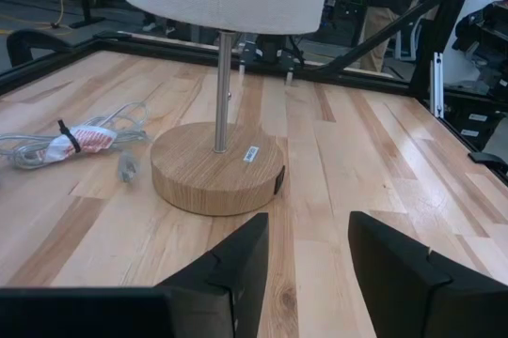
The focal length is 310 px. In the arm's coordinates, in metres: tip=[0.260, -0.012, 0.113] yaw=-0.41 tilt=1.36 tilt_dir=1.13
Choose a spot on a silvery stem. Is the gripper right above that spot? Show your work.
Silvery stem: pixel (221, 94)
Where the gripper would land: below the picture
Offset right in the picture ≈ -0.069 m
Offset up in the picture ≈ 0.210 m
Picture right, in the arm's axes = (cos(yaw), sin(yaw)) = (cos(-0.41), sin(-0.41)) = (0.917, -0.399)
Picture up, in the arm's axes = (-sin(yaw), cos(yaw)) = (0.399, 0.917)
Move = offset right × picture right + offset up × picture up = -0.069 × (0.917, -0.399) + 0.210 × (0.399, 0.917) = (0.021, 0.220) m
New position = tip + move = (0.260, -0.012) + (0.021, 0.220) = (0.281, 0.208) m
Distance to move = √(0.021² + 0.220²) = 0.221 m
Lined up (within 0.02 m)? 0.221 ≥ 0.02, so no
